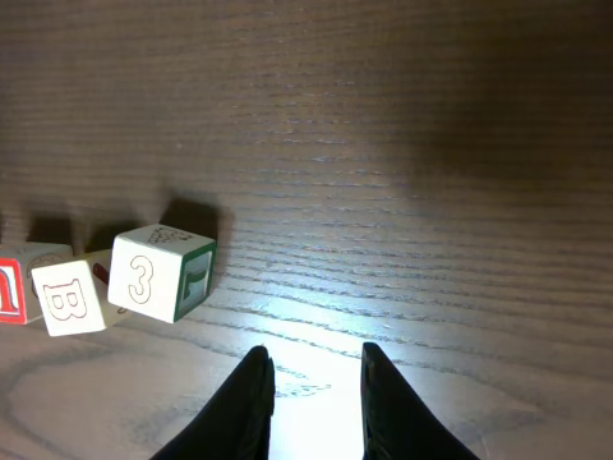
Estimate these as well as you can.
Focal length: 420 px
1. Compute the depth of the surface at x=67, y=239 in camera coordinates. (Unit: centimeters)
About 20.3 cm.
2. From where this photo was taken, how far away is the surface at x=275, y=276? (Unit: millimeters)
About 180 mm.
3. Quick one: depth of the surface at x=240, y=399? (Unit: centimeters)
About 6.8 cm.
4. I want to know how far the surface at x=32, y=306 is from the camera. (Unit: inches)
About 7.2 in.
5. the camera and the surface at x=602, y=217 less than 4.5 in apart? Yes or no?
No.
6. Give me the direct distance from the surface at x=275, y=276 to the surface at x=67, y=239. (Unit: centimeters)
About 10.8 cm.
